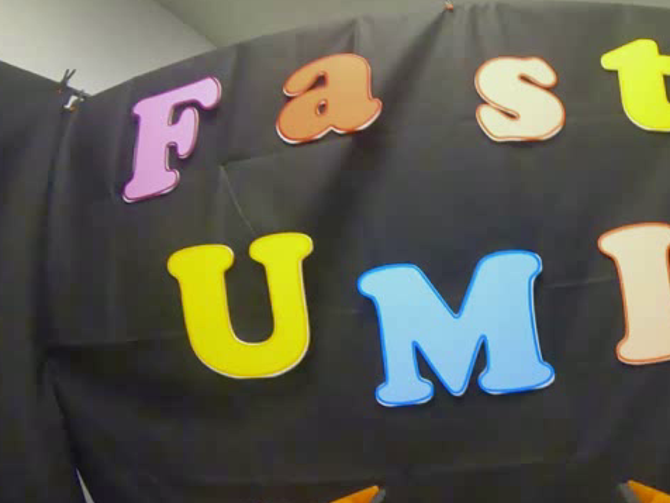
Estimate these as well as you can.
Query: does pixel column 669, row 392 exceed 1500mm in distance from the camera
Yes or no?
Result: no
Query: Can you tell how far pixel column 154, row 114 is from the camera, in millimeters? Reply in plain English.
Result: About 1053mm.
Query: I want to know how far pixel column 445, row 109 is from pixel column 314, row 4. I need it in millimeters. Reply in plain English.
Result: Roughly 2107mm.
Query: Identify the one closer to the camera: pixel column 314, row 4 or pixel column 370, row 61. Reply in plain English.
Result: Pretty sure it's pixel column 370, row 61.
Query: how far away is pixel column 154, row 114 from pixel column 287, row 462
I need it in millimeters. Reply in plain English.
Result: It's about 964mm.
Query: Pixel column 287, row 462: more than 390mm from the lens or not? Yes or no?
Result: yes
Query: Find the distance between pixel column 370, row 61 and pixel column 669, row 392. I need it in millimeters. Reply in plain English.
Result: Approximately 1039mm.
